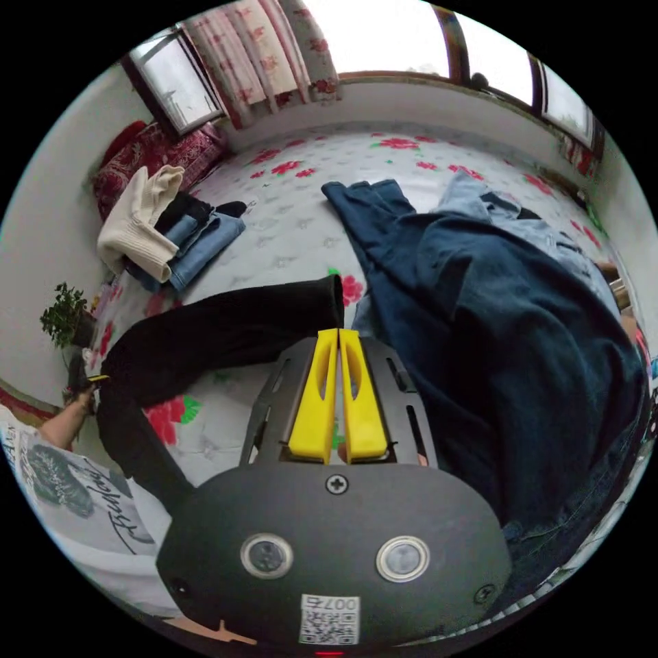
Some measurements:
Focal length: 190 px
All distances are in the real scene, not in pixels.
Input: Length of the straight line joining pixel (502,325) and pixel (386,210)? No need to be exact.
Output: roughly 0.37 m
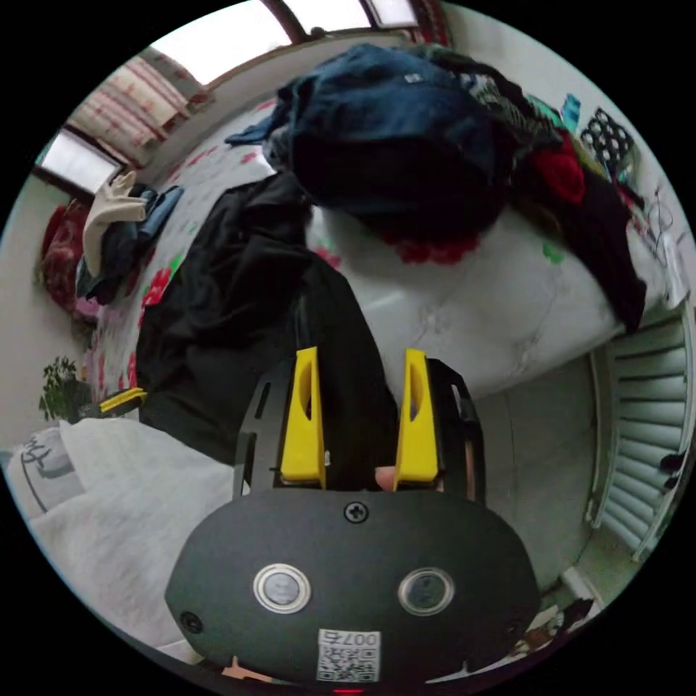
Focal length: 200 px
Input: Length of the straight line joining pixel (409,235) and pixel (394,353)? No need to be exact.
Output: roughly 0.14 m
